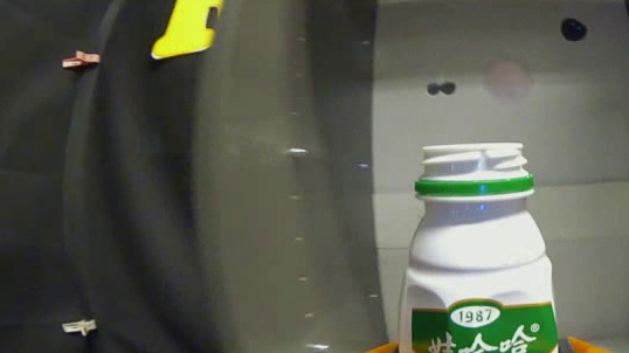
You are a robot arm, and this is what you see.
Relative to the camera, the upright bottle near (x=478, y=327) sits at a depth of 9 centimetres.
The distance of the upright bottle near (x=478, y=327) from the cabinet near (x=506, y=91) is about 41 centimetres.
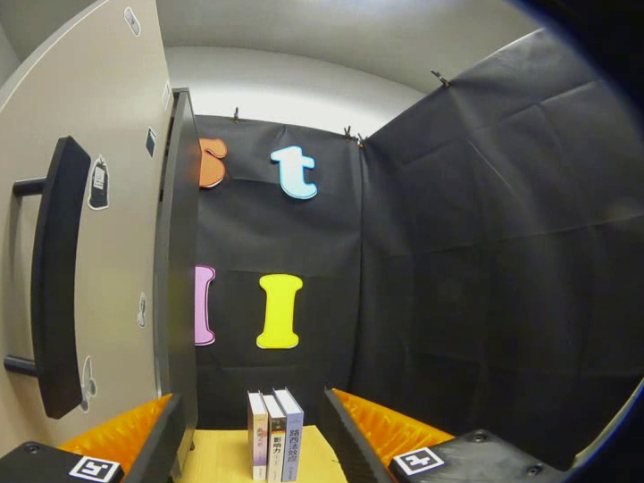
Relative to the camera, the spot at pixel (x=136, y=122) sits at a depth of 25 centimetres.
The distance of the spot at pixel (x=98, y=452) from the spot at pixel (x=381, y=73) is about 227 centimetres.
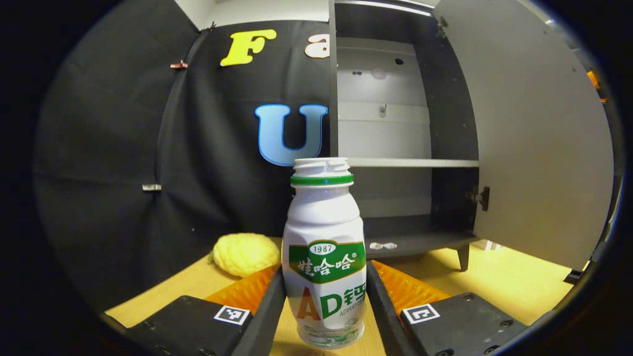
Relative to the camera, the spot at pixel (x=193, y=124) sits at a depth of 78 centimetres.
The distance of the spot at pixel (x=462, y=253) from the spot at pixel (x=213, y=198) is about 95 centimetres.
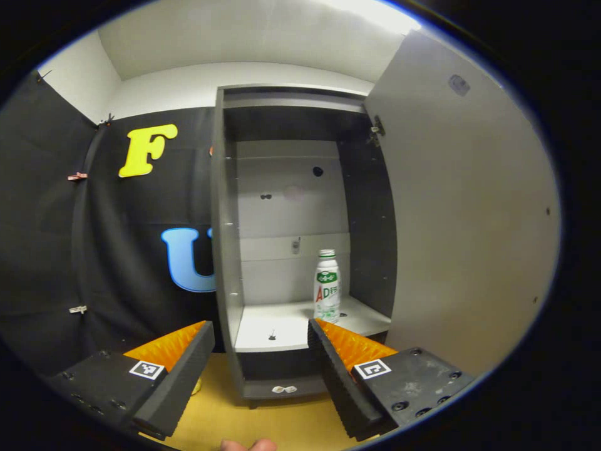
Relative to the camera, the green cap near (x=327, y=253) sits at a depth of 45 centimetres.
The distance of the green cap near (x=327, y=253) from the spot at pixel (x=247, y=339) is about 28 centimetres.
